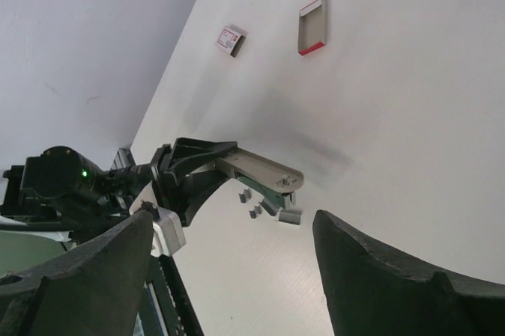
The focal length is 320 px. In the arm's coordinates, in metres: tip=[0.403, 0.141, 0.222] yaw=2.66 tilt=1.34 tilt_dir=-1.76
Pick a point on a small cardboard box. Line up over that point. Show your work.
Small cardboard box: at (312, 31)
Where the gripper would land: (424, 247)
Error right in the image ≈ -0.088 m
Error up in the image ≈ 0.291 m
Image right, in the arm's axes = (cos(yaw), sin(yaw)) = (cos(2.66), sin(2.66)) = (-0.886, 0.463)
Image up, in the arm's axes = (-sin(yaw), cos(yaw)) = (-0.463, -0.886)
Move = error right × image right + error up × image up = -0.088 × (-0.886, 0.463) + 0.291 × (-0.463, -0.886) = (-0.057, -0.299) m
Goal = tip + move = (0.403, 0.141) + (-0.057, -0.299) = (0.346, -0.158) m
Length of the move = √((-0.057)² + (-0.299)²) = 0.304 m
Already lined up (within 0.02 m)? 0.304 ≥ 0.02, so no
